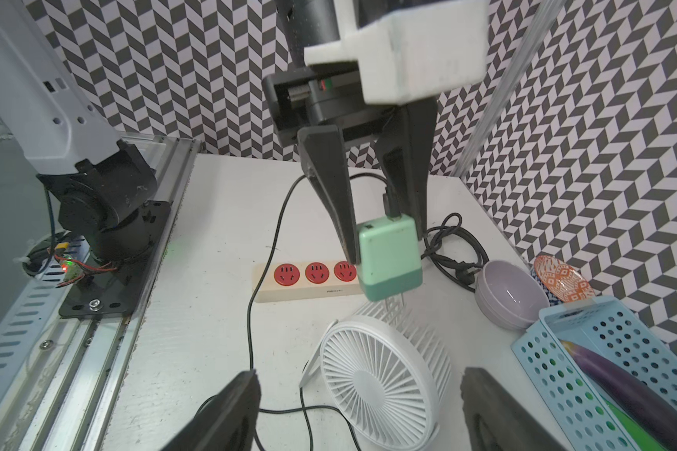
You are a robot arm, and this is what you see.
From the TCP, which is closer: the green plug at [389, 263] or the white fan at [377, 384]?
The green plug.

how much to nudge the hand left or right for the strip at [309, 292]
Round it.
5 cm to the left.

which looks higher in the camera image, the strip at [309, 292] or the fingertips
The strip at [309, 292].

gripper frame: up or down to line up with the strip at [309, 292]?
Down.

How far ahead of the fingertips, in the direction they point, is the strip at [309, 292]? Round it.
About 24 cm.

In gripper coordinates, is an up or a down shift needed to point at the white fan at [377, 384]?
Down.

